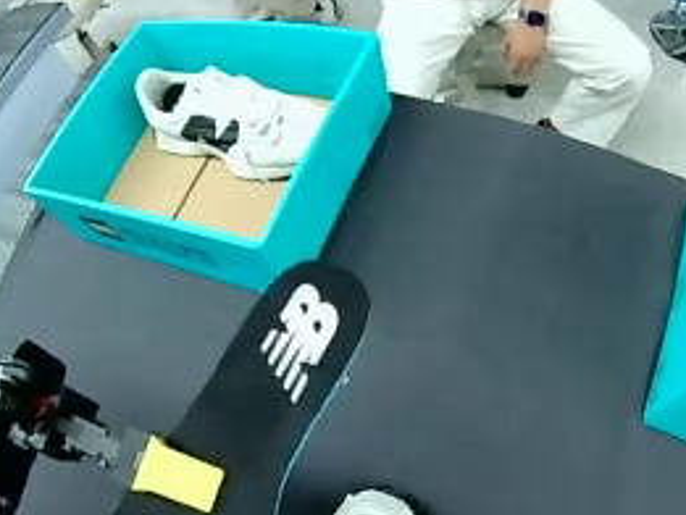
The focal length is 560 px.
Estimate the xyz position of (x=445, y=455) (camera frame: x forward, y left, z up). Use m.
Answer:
(0.522, -0.103, -0.198)

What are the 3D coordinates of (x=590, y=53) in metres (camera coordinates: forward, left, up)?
(1.098, -0.528, 0.485)

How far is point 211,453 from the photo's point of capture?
25.0 cm

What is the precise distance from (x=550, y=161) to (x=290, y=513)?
0.515 m

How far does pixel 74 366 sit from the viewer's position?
65.7 cm

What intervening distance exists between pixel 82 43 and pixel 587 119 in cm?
179.4

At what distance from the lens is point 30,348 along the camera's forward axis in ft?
0.796

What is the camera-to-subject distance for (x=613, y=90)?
114.6 cm

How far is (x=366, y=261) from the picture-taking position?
2.085ft

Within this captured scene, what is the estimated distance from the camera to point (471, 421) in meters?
0.532

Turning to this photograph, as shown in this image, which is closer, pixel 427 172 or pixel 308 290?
pixel 308 290

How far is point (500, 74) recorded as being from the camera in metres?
1.644

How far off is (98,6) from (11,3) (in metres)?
1.851

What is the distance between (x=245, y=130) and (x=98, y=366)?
34.5 cm

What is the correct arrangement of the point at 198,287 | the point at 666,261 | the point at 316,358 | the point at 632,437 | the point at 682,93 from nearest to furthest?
the point at 316,358 → the point at 632,437 → the point at 666,261 → the point at 198,287 → the point at 682,93

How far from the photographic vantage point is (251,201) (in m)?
0.700

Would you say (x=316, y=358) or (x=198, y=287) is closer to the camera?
(x=316, y=358)

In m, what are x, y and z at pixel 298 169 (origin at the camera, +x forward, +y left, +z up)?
(0.536, 0.044, 0.087)

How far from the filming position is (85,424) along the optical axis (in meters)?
0.231

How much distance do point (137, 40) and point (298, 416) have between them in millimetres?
684

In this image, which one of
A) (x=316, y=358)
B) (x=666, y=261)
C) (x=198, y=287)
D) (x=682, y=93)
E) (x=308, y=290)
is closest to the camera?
(x=316, y=358)

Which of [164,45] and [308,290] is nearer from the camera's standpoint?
[308,290]
